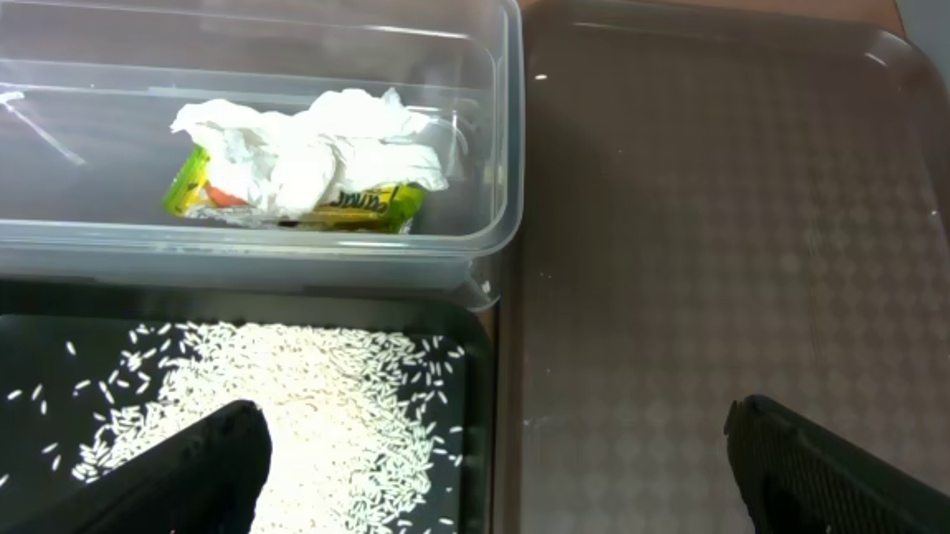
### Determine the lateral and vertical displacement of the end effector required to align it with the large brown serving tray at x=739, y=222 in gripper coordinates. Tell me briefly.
The gripper should go 0.151 m right and 0.065 m down.

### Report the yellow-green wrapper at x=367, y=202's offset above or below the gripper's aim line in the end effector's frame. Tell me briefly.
Move 0.033 m down.

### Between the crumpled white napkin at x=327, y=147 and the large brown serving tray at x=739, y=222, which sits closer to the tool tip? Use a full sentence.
Measured against the crumpled white napkin at x=327, y=147 and the large brown serving tray at x=739, y=222, the gripper tips sit closer to the crumpled white napkin.

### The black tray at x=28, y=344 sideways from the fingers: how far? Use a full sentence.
The lateral move that lines the hand up with the black tray at x=28, y=344 is 0.233 m left.

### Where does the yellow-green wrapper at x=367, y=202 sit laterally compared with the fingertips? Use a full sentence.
Measured left/right from the fingertips, the yellow-green wrapper at x=367, y=202 sits 0.065 m left.

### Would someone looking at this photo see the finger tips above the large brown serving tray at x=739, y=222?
No.

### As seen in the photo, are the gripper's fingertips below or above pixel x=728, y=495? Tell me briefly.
In the photo, the gripper's fingertips are above pixel x=728, y=495.

